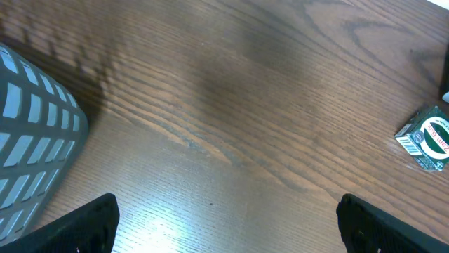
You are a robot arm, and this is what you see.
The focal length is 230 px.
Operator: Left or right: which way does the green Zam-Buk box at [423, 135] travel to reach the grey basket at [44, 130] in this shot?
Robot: left
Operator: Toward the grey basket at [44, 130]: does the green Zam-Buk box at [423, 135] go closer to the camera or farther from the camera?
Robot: closer
